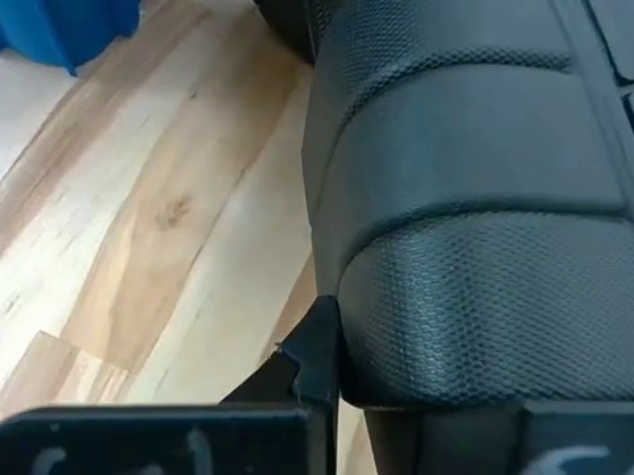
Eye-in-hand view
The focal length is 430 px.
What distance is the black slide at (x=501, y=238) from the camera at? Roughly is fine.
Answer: 65 millimetres
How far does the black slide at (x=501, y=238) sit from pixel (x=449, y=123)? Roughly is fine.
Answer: 22 millimetres
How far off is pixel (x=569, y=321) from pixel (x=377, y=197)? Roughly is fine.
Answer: 35 millimetres
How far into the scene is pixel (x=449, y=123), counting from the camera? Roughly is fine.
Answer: 73 millimetres
